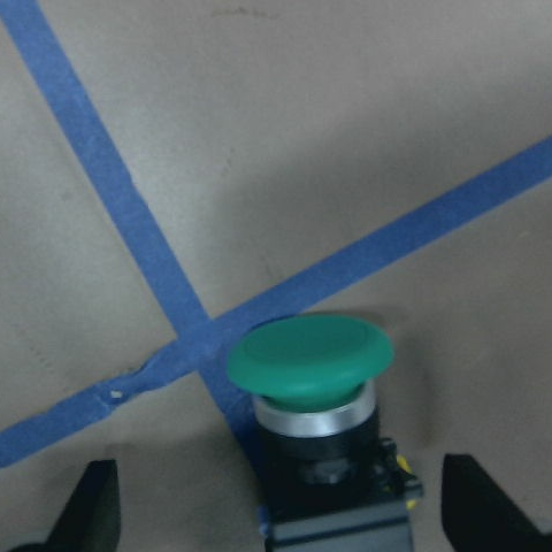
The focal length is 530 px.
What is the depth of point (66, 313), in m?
0.144
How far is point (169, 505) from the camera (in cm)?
15.3
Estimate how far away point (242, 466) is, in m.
0.152
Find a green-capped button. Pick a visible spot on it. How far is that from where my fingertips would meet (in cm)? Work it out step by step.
Where the fingertips would meet: pixel (275, 469), depth ≈ 16.0 cm
Green-capped button: pixel (308, 362), depth ≈ 12.3 cm
Ahead = object depth - fingertip depth = 12.3 - 16.0 = -3.7 cm
Right of the fingertips ≈ 0.5 cm
Down from the fingertips ≈ -3.8 cm
Total distance = √(ahead² + right² + down²) = √((-3.7)² + 0.5² + (-3.8)²) = 5.3 cm
